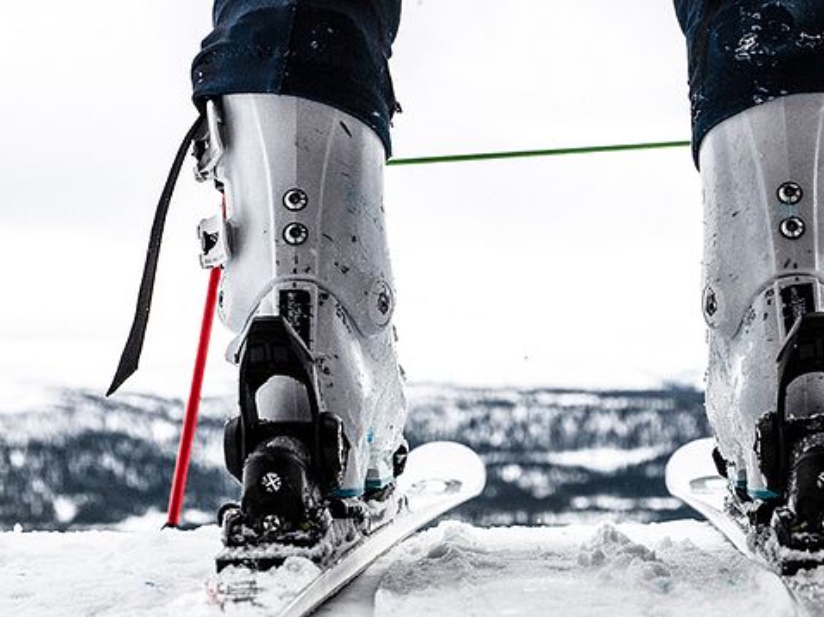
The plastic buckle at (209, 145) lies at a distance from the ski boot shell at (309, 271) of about 5 in.
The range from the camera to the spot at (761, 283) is 42 in.
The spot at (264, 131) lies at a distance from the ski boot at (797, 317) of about 15 in.
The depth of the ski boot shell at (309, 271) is 42 in.
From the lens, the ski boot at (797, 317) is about 41 in away.
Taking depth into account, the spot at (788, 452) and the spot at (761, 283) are 5 in apart.
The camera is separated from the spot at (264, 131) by 42 in.
